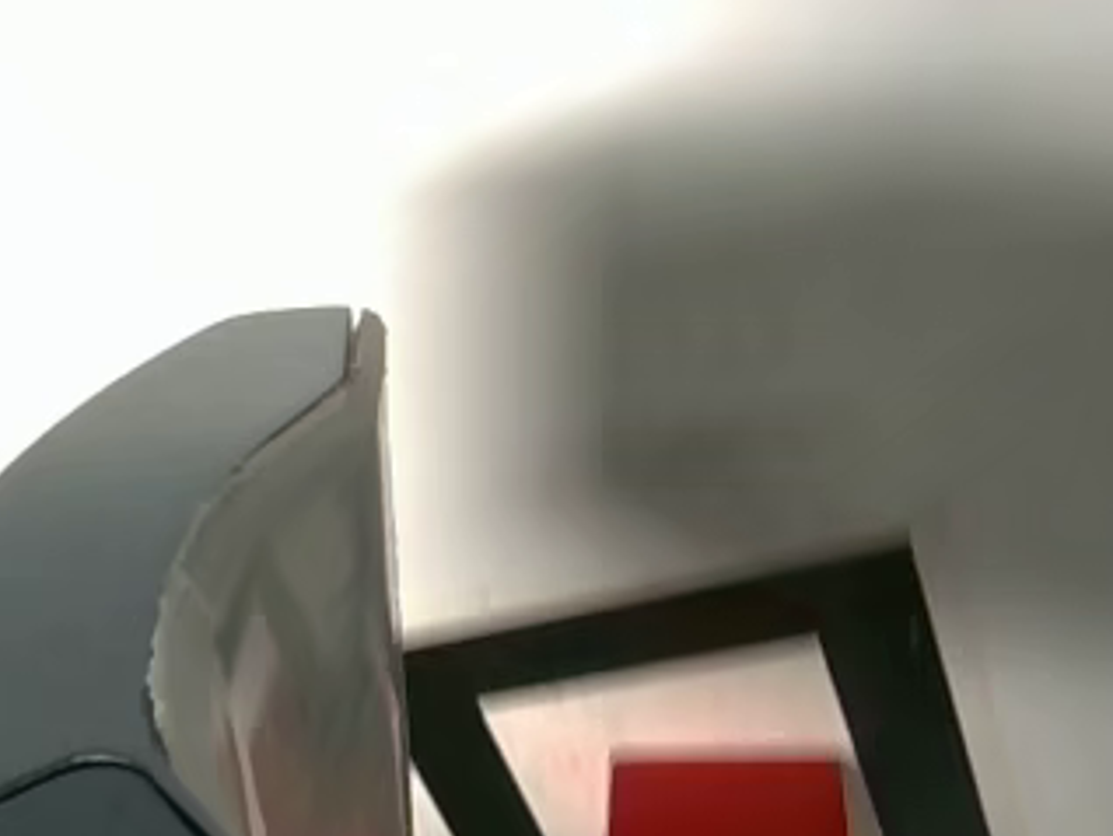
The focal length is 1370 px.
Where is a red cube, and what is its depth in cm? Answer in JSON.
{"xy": [733, 827], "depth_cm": 23.8}
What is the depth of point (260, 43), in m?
0.188
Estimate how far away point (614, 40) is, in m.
0.179
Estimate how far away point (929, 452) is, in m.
0.204
